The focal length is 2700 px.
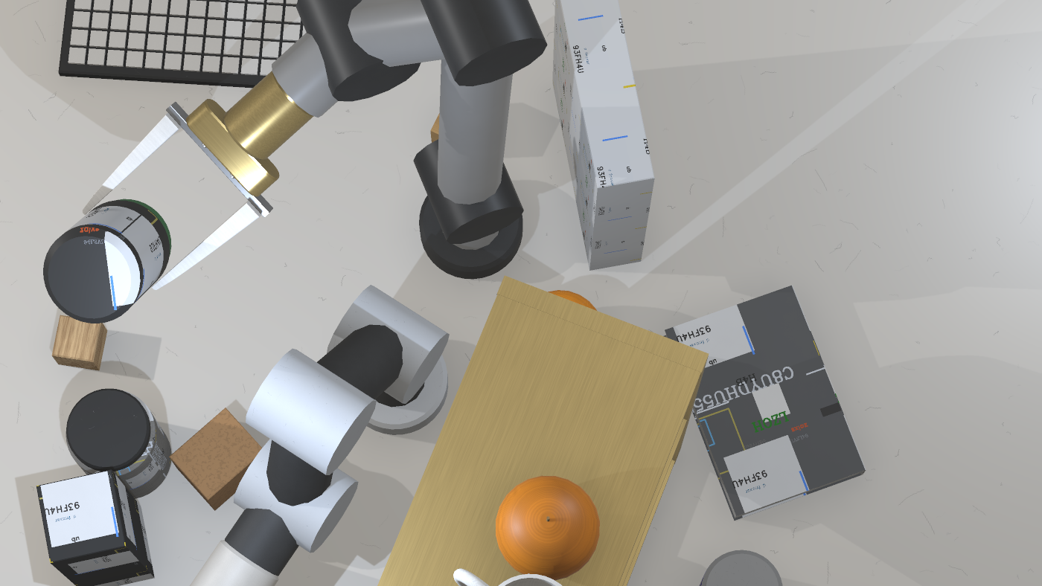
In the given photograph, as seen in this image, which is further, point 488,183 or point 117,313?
point 488,183

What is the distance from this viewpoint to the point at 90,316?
2211 mm

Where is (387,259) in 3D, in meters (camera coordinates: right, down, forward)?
(-0.130, -0.032, 2.625)

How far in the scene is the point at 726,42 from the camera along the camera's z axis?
2.680 metres

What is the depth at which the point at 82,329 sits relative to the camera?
8.419ft

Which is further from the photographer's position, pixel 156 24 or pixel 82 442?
pixel 156 24

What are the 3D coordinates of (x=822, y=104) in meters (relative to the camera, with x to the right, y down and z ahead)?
(0.298, -0.187, 2.664)

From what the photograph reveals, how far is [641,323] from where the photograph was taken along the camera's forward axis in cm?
260.9

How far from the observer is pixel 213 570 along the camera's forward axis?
236.7cm

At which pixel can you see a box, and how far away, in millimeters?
(602,130), 2362 millimeters

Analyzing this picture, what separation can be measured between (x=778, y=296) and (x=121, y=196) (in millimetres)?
649

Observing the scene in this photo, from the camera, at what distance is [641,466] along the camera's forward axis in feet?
7.110

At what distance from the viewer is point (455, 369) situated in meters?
2.598

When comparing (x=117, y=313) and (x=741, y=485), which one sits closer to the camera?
(x=117, y=313)

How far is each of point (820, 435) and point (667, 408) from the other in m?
0.413

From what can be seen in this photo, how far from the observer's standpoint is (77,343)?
8.407 ft

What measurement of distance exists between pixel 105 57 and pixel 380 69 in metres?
0.590

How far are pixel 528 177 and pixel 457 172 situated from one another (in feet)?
0.968
